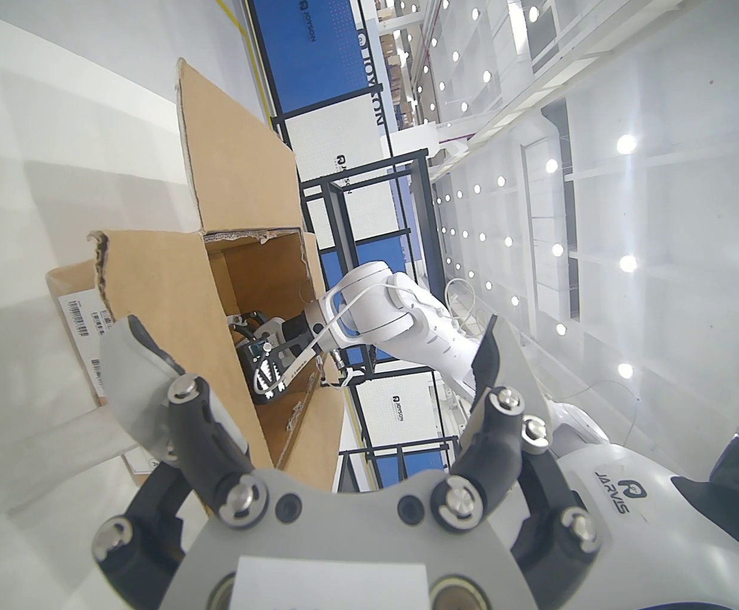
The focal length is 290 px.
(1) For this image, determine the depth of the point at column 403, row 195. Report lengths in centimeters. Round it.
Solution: 304 cm
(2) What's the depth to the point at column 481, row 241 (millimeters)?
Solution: 6437 mm
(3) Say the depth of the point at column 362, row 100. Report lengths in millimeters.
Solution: 2789 mm
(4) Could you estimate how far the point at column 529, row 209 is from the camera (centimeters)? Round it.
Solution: 508 cm
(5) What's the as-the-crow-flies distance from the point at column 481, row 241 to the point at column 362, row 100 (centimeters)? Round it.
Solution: 449 cm
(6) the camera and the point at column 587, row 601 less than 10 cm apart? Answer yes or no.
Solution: no
